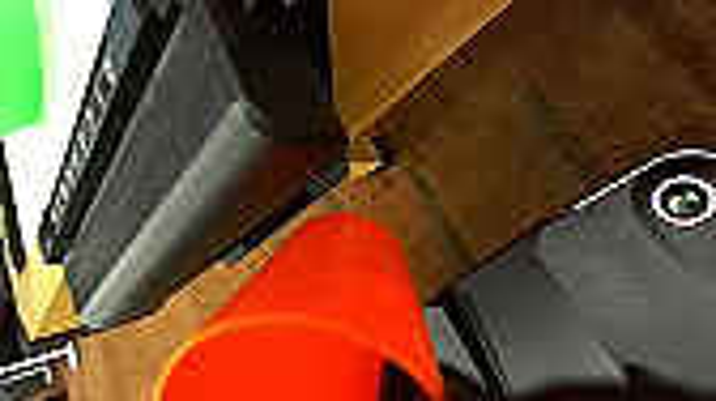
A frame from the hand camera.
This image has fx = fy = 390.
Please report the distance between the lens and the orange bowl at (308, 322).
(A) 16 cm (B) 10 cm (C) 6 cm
B
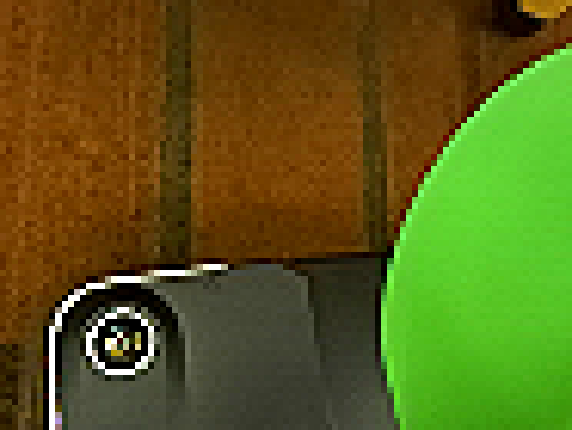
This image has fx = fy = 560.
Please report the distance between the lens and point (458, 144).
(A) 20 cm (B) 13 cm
B
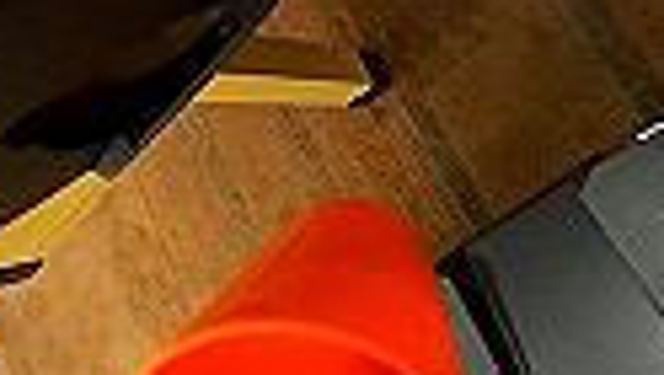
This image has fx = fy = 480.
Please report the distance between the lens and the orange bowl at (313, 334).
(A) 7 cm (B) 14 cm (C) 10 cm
C
